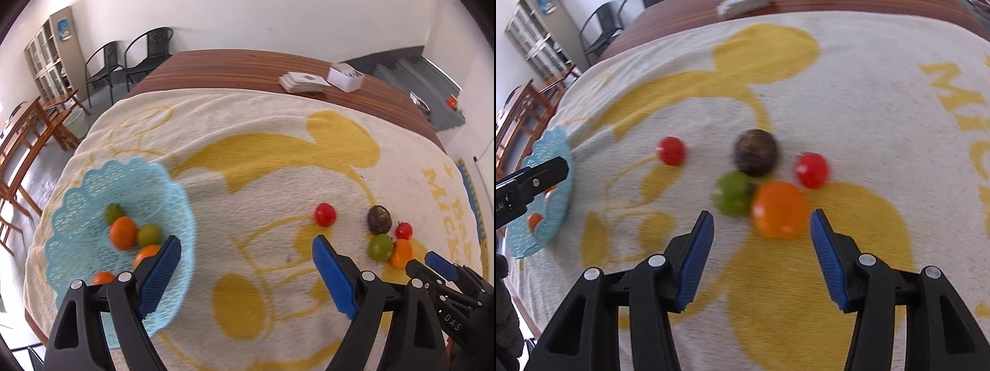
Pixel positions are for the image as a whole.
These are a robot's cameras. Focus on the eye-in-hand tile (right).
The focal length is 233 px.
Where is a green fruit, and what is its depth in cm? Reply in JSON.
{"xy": [733, 192], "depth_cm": 16.1}
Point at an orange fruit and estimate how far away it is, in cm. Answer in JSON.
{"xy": [780, 209], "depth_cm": 14.5}
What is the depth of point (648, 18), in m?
0.567
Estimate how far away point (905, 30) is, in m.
0.255
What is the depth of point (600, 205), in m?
0.217
